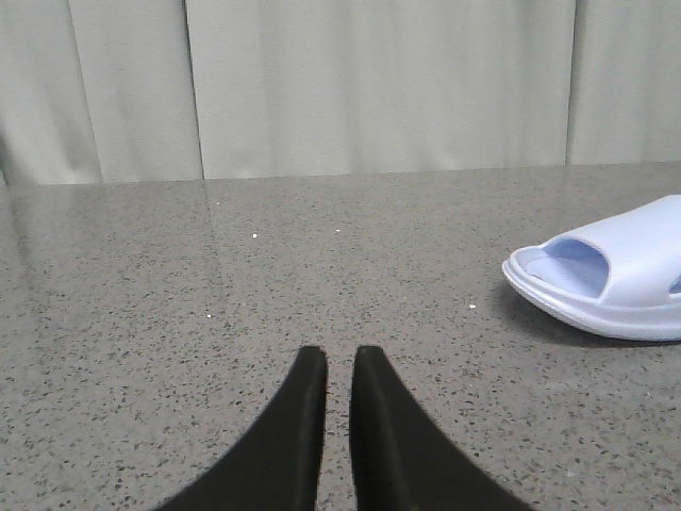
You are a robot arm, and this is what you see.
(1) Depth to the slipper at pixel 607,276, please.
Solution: 30.2 centimetres
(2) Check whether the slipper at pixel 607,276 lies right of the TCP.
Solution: Yes
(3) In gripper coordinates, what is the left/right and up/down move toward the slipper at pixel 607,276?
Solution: Right by 15.5 centimetres, then down by 5.6 centimetres
